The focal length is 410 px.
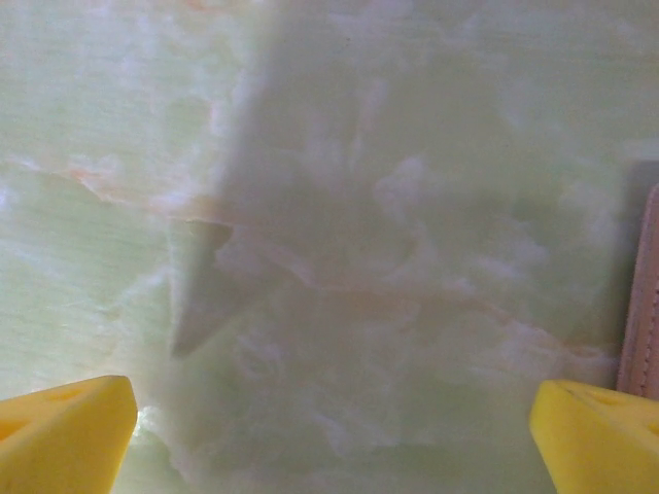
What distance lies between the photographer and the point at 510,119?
0.092 meters

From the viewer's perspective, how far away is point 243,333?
99 millimetres

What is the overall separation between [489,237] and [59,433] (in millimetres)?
93

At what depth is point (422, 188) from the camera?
0.094m

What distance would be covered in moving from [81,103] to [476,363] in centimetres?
11.6

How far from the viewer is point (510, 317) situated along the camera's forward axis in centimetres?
9.3

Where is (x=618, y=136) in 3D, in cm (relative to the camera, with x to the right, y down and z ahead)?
(6.5, -2.5, 9.1)

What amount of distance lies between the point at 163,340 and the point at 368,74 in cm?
8.1

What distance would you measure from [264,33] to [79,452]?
9.7 centimetres

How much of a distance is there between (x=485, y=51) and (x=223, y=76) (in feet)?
0.203

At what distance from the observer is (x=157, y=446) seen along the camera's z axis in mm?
101

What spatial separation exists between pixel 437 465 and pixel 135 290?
8.5cm

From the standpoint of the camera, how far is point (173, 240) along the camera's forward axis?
0.099 m

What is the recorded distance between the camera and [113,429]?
0.086 metres

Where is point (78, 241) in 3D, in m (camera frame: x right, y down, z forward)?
(-0.063, -0.001, 0.101)

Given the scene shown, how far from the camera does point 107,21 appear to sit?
0.100m

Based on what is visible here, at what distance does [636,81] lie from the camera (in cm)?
9.0

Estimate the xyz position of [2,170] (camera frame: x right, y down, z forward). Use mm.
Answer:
(-84, -20, 103)
